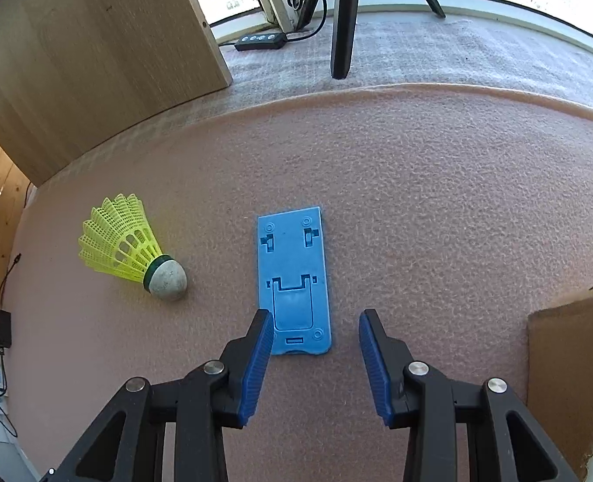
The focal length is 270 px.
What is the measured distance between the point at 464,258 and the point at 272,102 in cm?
17.7

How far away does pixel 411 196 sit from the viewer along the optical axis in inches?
5.53

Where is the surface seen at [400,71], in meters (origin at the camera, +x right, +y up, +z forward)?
(0.085, 0.144, 0.184)

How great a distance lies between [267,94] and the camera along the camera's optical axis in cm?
21.4

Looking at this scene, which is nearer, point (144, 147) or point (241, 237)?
point (241, 237)

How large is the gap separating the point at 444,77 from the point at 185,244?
23.9cm

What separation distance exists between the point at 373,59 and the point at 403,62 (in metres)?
0.027

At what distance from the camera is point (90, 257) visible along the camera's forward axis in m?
0.138

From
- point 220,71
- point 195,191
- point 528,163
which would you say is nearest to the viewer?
point 528,163

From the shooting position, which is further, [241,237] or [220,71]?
[220,71]

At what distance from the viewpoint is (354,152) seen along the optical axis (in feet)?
0.529

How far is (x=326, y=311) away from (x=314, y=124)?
0.128 metres

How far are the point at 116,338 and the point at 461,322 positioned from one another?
0.234 metres

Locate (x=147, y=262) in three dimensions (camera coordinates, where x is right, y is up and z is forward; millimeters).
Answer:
(-92, -13, 149)

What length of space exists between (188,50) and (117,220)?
0.177 m

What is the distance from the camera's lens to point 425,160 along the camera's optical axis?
0.145m

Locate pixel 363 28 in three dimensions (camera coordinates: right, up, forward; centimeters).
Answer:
(6.9, 23.8, 22.5)

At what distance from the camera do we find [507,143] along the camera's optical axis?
0.132m

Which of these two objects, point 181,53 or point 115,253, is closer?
point 115,253

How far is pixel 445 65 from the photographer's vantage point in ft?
0.575

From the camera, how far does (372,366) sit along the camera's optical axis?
0.282ft

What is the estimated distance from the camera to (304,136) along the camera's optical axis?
7.00 inches

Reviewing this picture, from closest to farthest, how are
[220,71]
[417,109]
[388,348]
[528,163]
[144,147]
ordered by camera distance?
[388,348]
[528,163]
[417,109]
[220,71]
[144,147]
